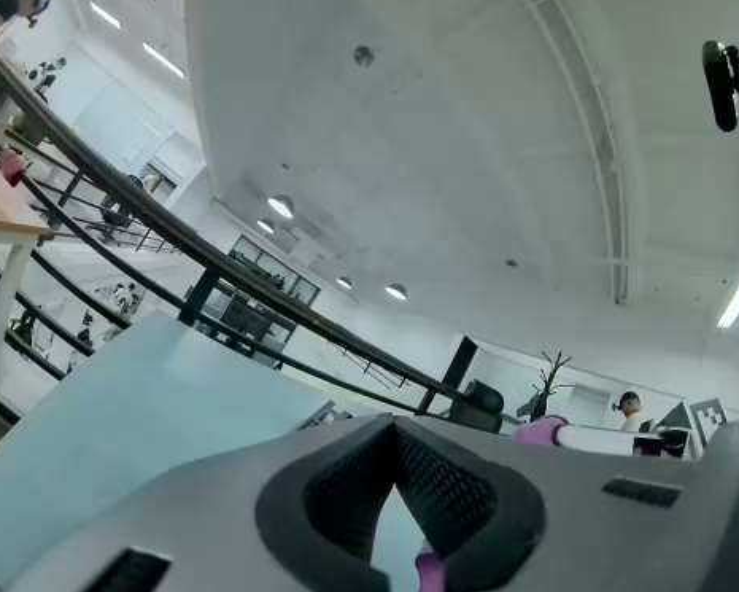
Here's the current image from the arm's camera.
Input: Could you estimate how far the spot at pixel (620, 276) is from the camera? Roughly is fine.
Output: 238 cm
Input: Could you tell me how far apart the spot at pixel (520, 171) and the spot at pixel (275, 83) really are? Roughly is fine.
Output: 334 cm
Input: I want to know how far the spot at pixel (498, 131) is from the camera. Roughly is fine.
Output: 208 cm
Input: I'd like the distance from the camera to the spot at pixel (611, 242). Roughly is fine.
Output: 208 cm
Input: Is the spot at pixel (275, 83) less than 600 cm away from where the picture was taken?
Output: yes
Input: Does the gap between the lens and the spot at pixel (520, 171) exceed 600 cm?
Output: no
